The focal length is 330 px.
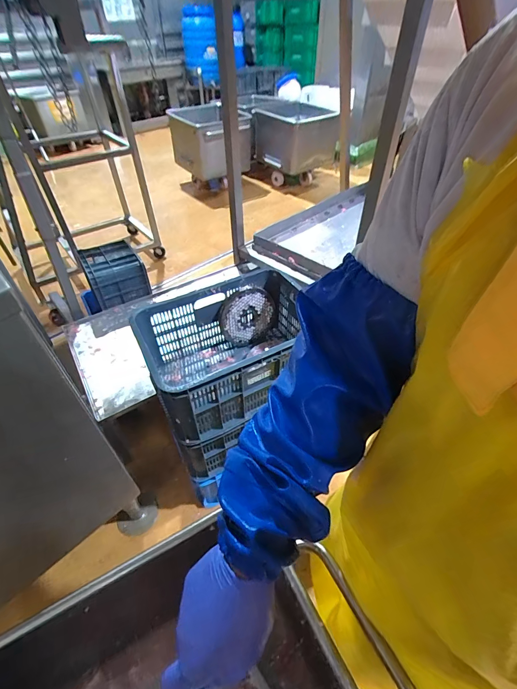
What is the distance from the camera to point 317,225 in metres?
2.02

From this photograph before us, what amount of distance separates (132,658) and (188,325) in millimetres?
900

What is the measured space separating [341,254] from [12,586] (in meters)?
1.83

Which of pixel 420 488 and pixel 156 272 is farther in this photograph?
pixel 156 272

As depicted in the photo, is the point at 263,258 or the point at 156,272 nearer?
the point at 263,258

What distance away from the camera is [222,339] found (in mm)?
1198

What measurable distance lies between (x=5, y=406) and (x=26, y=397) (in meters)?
0.04

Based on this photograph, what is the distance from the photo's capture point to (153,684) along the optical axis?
2.536 feet

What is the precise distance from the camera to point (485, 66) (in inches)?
7.33

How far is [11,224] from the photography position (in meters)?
2.04

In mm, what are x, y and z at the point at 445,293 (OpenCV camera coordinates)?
(123, -33, 218)

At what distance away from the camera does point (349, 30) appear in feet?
5.85

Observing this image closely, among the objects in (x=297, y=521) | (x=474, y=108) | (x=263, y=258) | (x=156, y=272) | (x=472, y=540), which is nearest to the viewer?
(x=474, y=108)

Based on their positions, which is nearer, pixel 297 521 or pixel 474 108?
pixel 474 108

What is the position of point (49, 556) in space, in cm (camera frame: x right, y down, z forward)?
(-60.4, 61.2, 95.7)

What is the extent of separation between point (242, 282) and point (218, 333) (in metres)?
0.20

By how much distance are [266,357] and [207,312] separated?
14.17 inches

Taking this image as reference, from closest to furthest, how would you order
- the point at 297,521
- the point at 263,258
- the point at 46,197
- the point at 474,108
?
the point at 474,108 < the point at 297,521 < the point at 263,258 < the point at 46,197

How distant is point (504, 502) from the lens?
0.19 metres

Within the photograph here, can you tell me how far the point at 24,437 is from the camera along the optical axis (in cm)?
71.1

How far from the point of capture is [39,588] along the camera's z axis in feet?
3.37

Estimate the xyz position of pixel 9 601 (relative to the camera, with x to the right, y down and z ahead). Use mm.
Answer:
(-706, 730, 943)

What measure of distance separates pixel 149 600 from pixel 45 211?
214.3 centimetres
